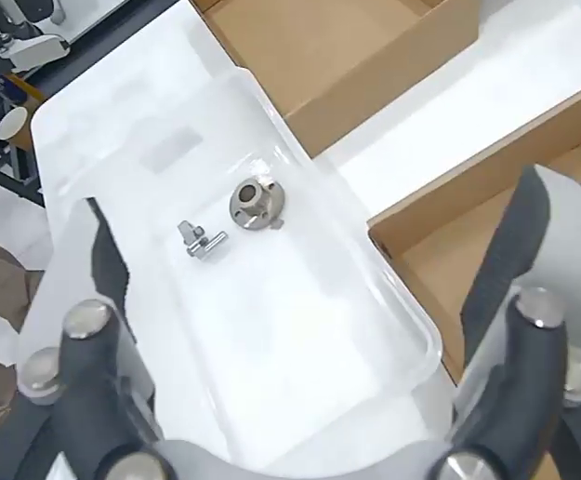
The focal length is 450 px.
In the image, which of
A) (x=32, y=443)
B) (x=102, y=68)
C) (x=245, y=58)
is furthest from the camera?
(x=102, y=68)

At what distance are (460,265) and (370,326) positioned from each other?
84 millimetres

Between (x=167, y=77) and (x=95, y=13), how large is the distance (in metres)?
1.442

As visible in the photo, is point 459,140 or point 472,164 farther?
point 459,140

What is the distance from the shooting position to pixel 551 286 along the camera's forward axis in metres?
0.081

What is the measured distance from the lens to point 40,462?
0.290 feet

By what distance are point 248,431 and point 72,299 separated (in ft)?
1.017

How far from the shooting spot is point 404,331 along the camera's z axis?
347 mm

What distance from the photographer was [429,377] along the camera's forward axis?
335mm

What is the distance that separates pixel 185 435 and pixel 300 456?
98 mm

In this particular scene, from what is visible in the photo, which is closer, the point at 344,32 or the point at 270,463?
the point at 270,463

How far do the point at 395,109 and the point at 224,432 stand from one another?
1.007 ft

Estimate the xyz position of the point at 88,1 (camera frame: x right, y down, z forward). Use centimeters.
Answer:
(-83.8, -95.3, 172.0)

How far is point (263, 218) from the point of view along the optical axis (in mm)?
420

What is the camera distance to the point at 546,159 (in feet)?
1.075

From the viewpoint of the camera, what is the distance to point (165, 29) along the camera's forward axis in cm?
58.6

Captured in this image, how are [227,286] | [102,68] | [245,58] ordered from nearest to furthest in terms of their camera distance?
[227,286] < [245,58] < [102,68]

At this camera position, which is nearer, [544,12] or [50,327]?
[50,327]

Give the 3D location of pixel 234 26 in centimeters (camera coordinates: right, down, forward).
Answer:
(-7.6, -26.5, 53.7)

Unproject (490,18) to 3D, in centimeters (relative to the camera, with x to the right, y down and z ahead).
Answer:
(19.9, -21.6, 40.1)

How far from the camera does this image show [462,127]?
1.238 ft

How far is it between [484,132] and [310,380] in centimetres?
24.8

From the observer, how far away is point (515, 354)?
7.6 cm
